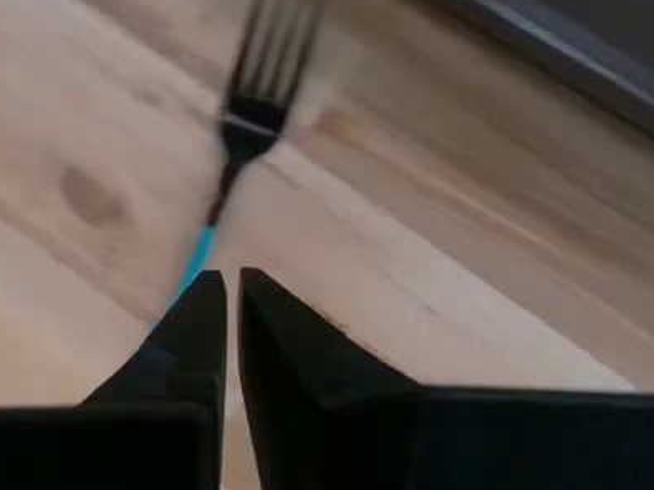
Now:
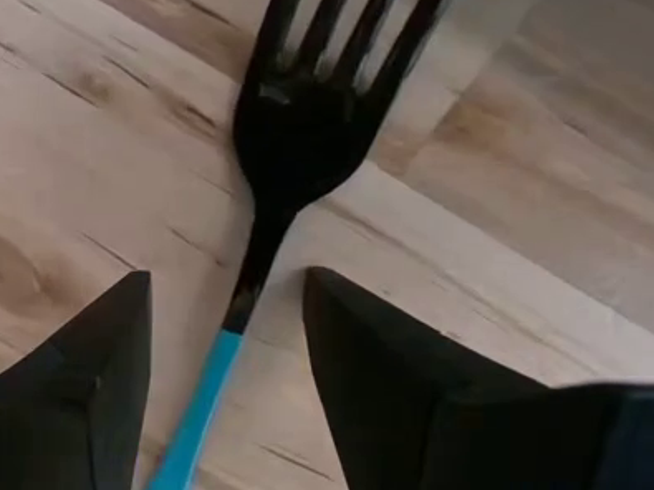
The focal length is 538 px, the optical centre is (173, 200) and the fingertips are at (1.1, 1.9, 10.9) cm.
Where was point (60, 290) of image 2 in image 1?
[120, 211]
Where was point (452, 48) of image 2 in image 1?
[319, 84]
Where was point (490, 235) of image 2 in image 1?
[348, 184]
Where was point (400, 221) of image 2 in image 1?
[300, 172]
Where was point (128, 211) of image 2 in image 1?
[163, 164]
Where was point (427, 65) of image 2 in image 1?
[307, 93]
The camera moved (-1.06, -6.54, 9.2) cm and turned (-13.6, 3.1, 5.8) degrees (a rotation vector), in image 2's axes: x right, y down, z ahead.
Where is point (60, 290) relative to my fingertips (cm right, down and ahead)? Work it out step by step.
Match in image 1: (120, 211)
Lens distortion: small
With the camera's turn undone = (120, 211) rotated by (13.6, -3.1, -5.8) degrees = (84, 88)
Disparity in y = 88 - 290 = -202 px
Pixels from centre = 88 - 200 = -112 px
Depth = (focal length · move down - pixels from centre · move ahead) / disparity = (538 · (-6.54) - (-112) · 9.2) / (-202) = (-3518.52 - (-1030.4)) / (-202) = -2488.12 / (-202) = 12.3 cm
Right of the camera = (x - centre x) · depth / focal length = (60 - 173) · 12.3 / 538 = -2.6 cm
Down from the camera = (y - centre y) · depth / focal length = (290 - 200) · 12.3 / 538 = 2.1 cm
From the fingertips = (right, down, depth) - fingertips = (-2.6, 2.1, 12.3) - (1.1, 1.9, 10.9) = (-3.7, 0.2, 1.4) cm
Between the fingers? maybe
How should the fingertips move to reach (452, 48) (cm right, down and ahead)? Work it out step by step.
Match in image 1: (319, 84)
Lens distortion: small
With the camera's turn undone = (319, 84) rotated by (13.6, -3.1, -5.8) degrees = (279, -71)
Disparity in x = 279 - 452 = -173 px
Pixels from centre = 279 - 173 = 106 px
Depth = (focal length · move right - pixels from centre · move ahead) / disparity = (538 · (-1.06) - 106 · 9.2) / (-173) = (-570.28 - 975.2) / (-173) = -1545.48 / (-173) = 8.9 cm
Right of the camera = (x - centre x) · depth / focal length = (452 - 173) · 8.9 / 538 = 4.6 cm
Down from the camera = (y - centre y) · depth / focal length = (48 - 200) · 8.9 / 538 = -2.5 cm
From the fingertips = (right, down, depth) - fingertips = (4.6, -2.5, 8.9) - (1.1, 1.9, 10.9) = (3.5, -4.4, -2.0) cm
Between the fingers? no
